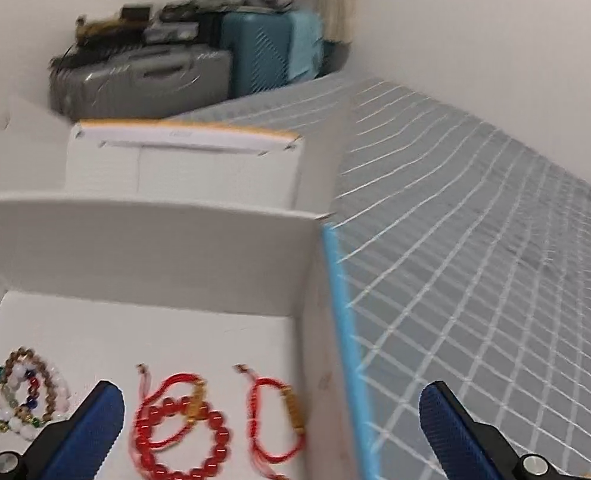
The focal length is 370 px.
Q1. Please give distance of the spot at pixel (209,52) from the spot at pixel (220,374). Use inches.
A1. 35 in

Q2. Find the distance between the spot at pixel (220,374) and the camera. Use inches.
A2. 12 in

Q3. How far into the scene is the spot at pixel (209,52), counting from the camera in inches?
A3. 35 in

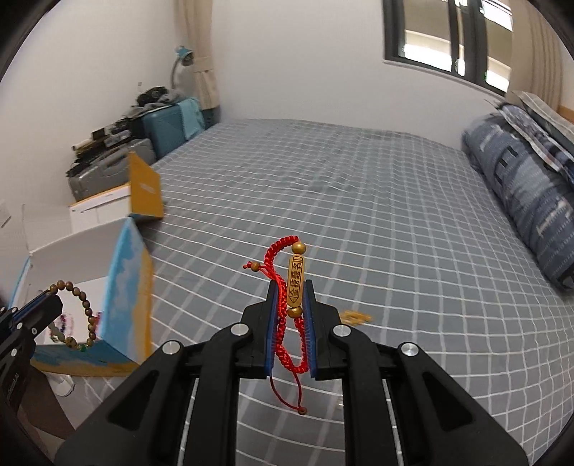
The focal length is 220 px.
Q4. Please give distance of the spot at pixel (129,276) from the spot at pixel (256,280). Use inches.
A4. 8 in

Q5. Find the distance between the spot at pixel (436,89) and the camera. Use inches.
A5. 29 in

Q6. How far into the scene is the spot at pixel (285,310), counting from the camera in inches?
A6. 4 in

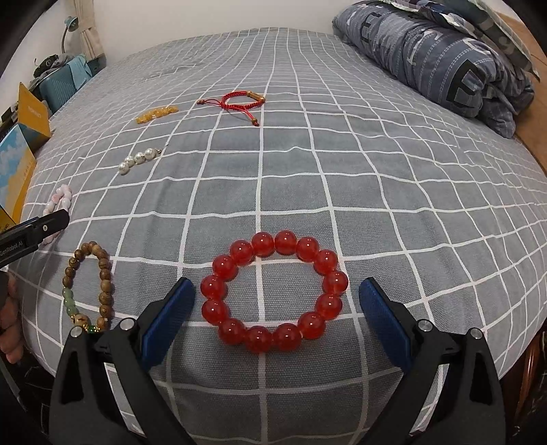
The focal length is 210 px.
Q7. Please give distance of the spot at pixel (159,369) from the spot at pixel (259,156). Use inches.
A7. 7 in

Q8. Find the distance between the spot at pixel (202,212) and the camera. Use inches.
A8. 5 in

Q9. How far into the scene is the spot at pixel (159,369), counting from the camera in inches?
A9. 3 in

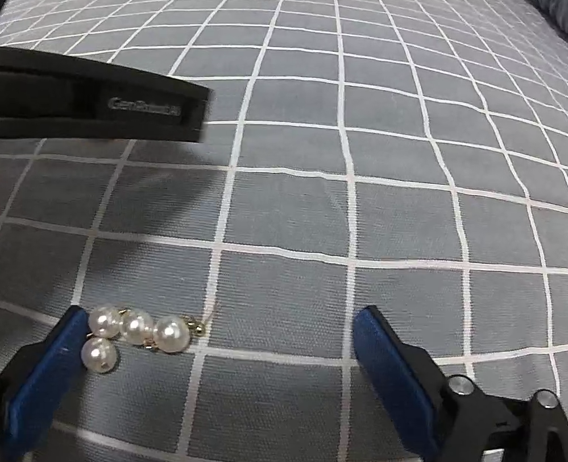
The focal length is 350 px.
Q10. Please give distance of the spot at pixel (46,234) from the spot at pixel (222,408). Use inches.
A10. 4 in

Q11. Find the distance between the spot at pixel (318,48) and the camera. Use inches.
A11. 8 in

Q12. How far into the scene is the spot at pixel (496,184), counting from the camera in inches?
A12. 6 in

